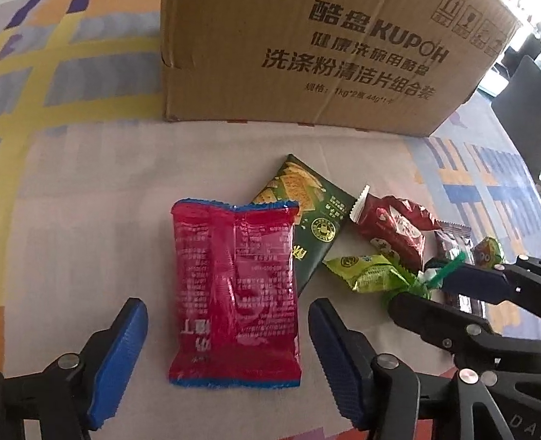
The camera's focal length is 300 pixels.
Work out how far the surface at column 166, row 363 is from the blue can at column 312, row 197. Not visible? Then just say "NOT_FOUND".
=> NOT_FOUND
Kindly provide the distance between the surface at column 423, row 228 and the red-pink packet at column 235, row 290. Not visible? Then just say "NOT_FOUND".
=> 0.124 m
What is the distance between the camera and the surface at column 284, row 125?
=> 0.194 m
